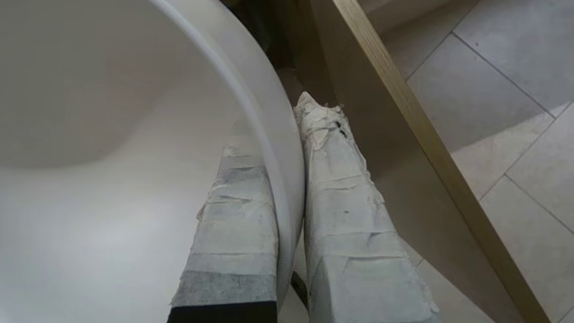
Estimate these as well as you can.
What's the depth to the point at (540, 250) (metres)? I'd estimate 1.23 metres.
Is the point at (476, 125) more than 1.6 metres from where the picture was taken? no
Please determine how far apart the point at (484, 184) and the point at (477, 36) are. Use metres. Approximately 0.38 metres.
